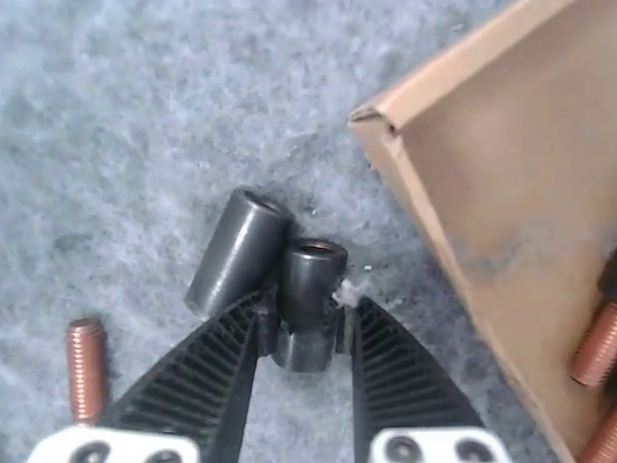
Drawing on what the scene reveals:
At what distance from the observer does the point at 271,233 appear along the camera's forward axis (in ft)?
0.353

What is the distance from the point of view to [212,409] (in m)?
0.084

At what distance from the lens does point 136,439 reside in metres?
0.074

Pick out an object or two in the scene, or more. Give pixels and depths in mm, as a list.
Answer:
- copper bolt (84,382): 119 mm
- short dark sleeve (314,268): 106 mm
- cardboard box (452,184): 117 mm

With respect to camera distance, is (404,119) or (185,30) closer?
(404,119)

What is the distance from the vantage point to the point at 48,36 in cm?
10.8

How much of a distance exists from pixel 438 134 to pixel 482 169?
1.5cm

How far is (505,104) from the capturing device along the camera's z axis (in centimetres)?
11.3

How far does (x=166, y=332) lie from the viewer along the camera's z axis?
0.408 feet

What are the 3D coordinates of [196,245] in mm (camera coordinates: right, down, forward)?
(-34, 4, 120)

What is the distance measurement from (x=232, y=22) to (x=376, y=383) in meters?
0.092

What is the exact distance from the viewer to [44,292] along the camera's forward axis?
12.1 cm

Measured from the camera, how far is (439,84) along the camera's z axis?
0.073 m

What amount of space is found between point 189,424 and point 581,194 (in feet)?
0.371

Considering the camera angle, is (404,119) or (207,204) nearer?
(404,119)

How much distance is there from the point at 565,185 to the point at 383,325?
6.3cm

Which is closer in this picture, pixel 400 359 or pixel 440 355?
pixel 400 359

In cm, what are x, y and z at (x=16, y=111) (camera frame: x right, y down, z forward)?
(-7.7, -3.1, 11.1)
